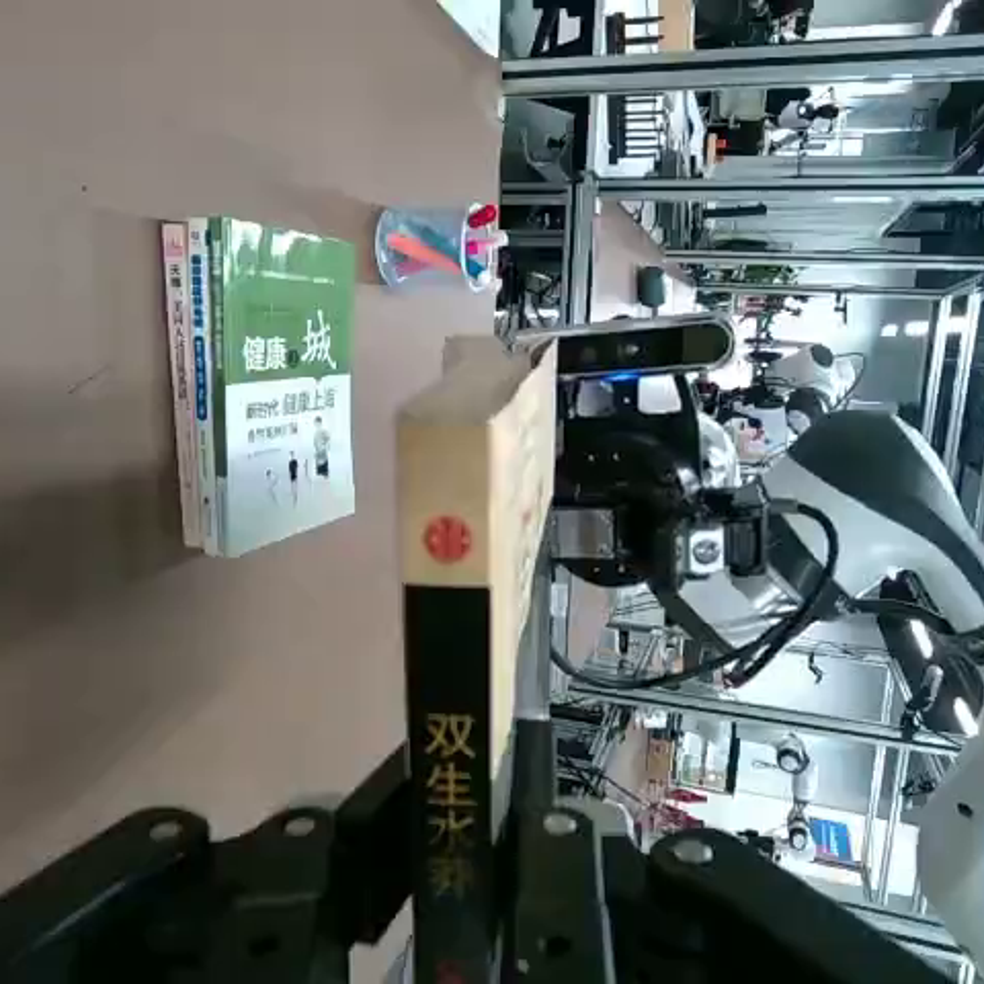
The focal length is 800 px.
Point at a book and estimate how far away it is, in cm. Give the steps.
Location: (279, 292)
Edge pixels: (280, 228), (280, 538)
Apparent size = 538 - 228 = 310 px
Real size ≈ 23.6 cm
Distance from the camera = focal length · real size / apparent size = 800 · 23.6 / 310 = 60.9 cm
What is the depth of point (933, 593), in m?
0.472
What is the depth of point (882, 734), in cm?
190.9
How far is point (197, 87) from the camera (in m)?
0.553
